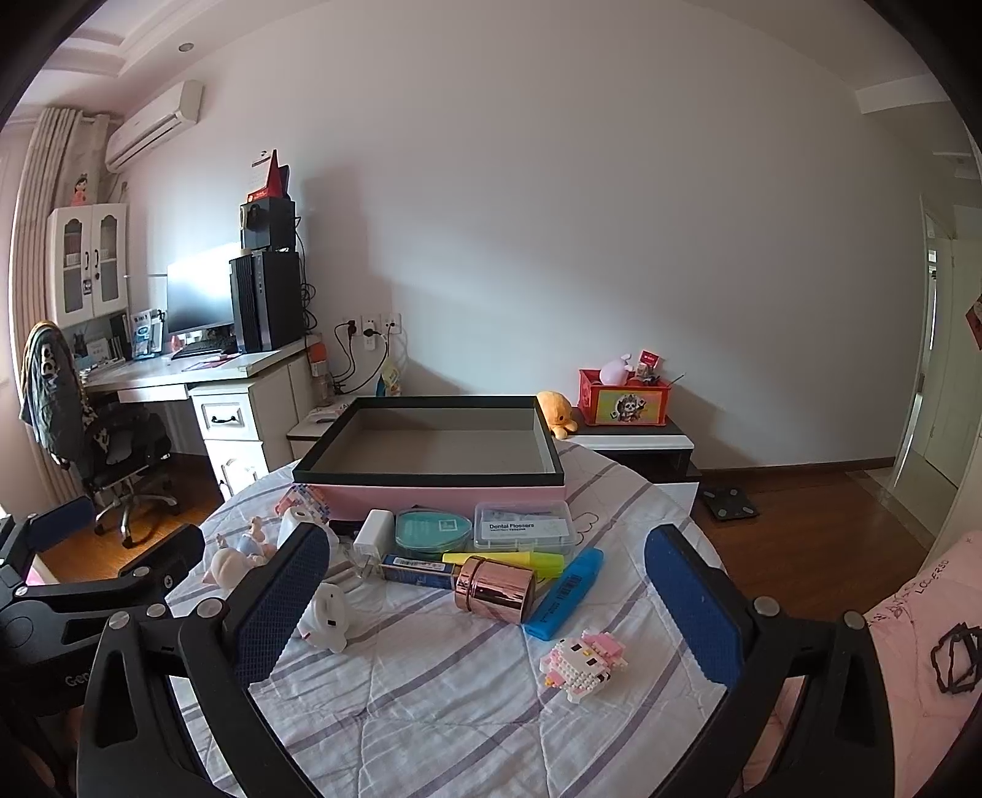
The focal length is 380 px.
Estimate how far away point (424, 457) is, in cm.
50.0
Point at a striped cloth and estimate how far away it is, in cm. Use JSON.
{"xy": [442, 693], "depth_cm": 19.9}
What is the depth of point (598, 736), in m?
0.16
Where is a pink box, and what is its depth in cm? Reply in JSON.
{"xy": [442, 494], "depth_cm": 35.9}
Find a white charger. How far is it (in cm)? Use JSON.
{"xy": [372, 534], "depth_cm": 30.9}
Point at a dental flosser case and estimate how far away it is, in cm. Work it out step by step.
Position in the image: (525, 527)
Edges: (474, 521), (575, 528)
Size in pixels = √((575 − 474)² + (528 − 521)²) = 101 px
True size ≈ 9.1 cm
Depth = focal length × true size ÷ size in pixels = 380 × 9.1 ÷ 101 = 34.2 cm
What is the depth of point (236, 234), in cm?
134.3
